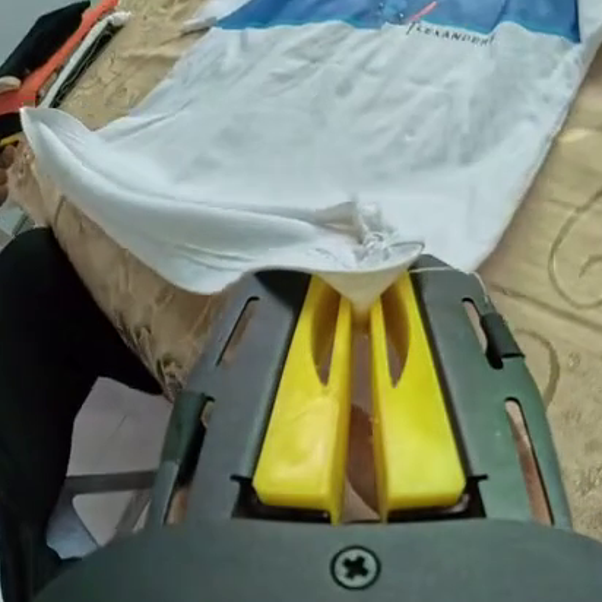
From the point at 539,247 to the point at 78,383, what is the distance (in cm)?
63.9

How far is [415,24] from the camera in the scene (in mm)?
398

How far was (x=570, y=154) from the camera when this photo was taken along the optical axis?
274 millimetres

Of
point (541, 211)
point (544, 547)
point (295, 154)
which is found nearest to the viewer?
point (544, 547)

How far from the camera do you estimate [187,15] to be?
26.73 inches

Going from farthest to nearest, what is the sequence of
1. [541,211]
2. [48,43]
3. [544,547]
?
1. [48,43]
2. [541,211]
3. [544,547]

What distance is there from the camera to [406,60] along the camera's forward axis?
1.241 feet

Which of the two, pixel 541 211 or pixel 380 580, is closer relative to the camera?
pixel 380 580

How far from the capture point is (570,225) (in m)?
0.256

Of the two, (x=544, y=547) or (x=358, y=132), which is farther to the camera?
(x=358, y=132)

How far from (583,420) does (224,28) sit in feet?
2.305

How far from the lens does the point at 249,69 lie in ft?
1.589

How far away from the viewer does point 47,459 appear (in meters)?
0.493

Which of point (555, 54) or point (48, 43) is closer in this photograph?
point (555, 54)

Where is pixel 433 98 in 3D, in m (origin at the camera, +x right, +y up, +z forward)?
(0.122, 0.192, 0.343)

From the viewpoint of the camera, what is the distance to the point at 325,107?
0.399 m

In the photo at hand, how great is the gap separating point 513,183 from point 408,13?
0.299 metres

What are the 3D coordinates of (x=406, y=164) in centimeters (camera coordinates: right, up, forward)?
(9.0, 11.7, 32.9)

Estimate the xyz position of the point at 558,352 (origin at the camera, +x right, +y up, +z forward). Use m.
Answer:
(0.163, -0.037, 0.227)

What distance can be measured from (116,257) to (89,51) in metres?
0.699

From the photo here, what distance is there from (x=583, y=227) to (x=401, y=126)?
188 mm

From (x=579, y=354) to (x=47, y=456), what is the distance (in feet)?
2.048

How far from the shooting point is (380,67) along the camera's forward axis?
0.388 m
